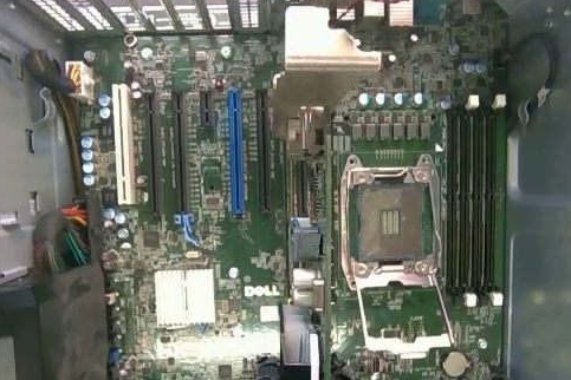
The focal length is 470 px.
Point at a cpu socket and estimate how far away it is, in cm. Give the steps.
Pixel: (389, 203)
Endpoints: (388, 167), (391, 281)
Span in pixels = √((391 - 388)² + (281 - 167)²) = 114 px
Actual span ≈ 8.7 cm
Depth = focal length × actual span / span in pixels = 470 × 8.7 / 114 = 35.9 cm
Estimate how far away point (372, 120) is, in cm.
34.9
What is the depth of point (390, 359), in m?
0.365
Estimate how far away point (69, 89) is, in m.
0.296
